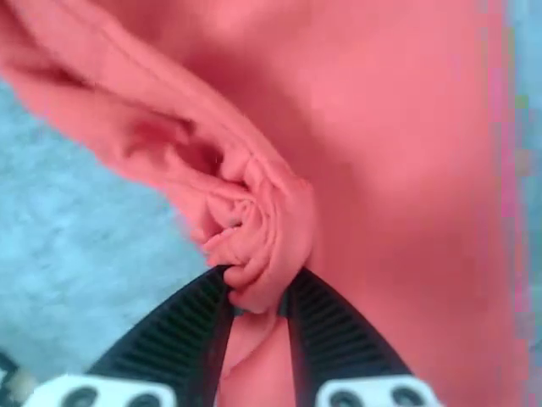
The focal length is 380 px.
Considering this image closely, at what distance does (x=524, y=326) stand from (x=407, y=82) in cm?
11.1

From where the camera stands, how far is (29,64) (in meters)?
0.114

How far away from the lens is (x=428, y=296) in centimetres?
14.5

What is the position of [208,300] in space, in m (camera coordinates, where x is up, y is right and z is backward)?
(-0.027, -0.019, -0.106)

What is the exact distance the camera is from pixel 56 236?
0.157 m

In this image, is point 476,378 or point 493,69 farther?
point 476,378

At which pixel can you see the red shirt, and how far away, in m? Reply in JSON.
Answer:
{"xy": [381, 170], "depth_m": 0.125}

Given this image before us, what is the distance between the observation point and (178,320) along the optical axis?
0.319ft

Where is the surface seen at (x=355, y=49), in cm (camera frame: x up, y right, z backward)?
(4.4, 2.2, -11.0)

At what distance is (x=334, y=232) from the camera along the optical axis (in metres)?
0.136

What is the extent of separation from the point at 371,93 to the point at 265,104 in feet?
0.107

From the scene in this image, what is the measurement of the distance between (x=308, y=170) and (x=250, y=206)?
0.023 meters

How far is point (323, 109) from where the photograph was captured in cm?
11.9

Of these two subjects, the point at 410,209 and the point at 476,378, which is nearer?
the point at 410,209

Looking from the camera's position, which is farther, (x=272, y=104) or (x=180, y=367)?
(x=272, y=104)

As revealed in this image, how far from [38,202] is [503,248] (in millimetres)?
175

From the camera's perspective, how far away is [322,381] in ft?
0.262

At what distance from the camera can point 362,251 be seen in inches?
5.43
